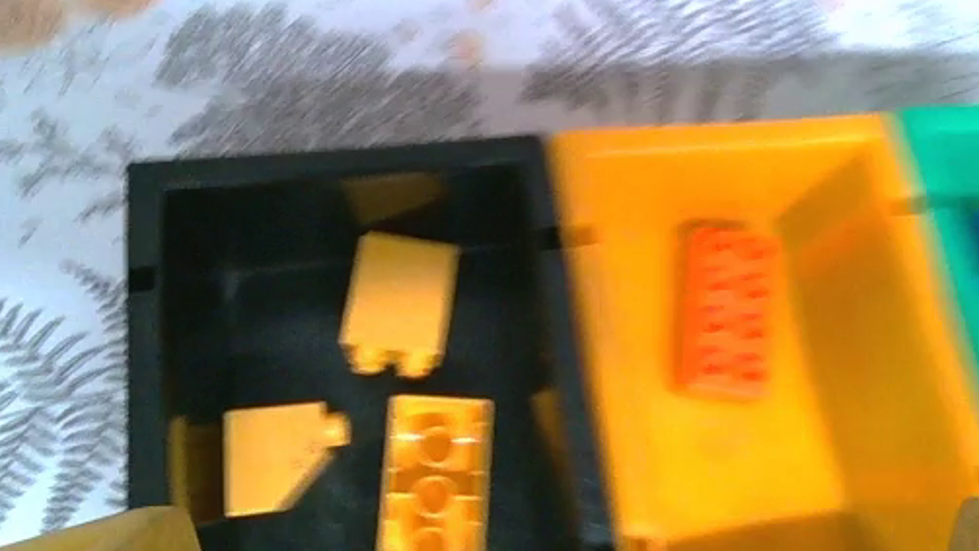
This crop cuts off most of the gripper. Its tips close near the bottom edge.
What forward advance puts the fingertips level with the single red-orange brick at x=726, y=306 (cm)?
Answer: 18 cm
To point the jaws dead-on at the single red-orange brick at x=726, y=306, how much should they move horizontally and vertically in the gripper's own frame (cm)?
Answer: 6 cm right / 7 cm down
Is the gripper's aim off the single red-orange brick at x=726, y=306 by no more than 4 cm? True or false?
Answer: False
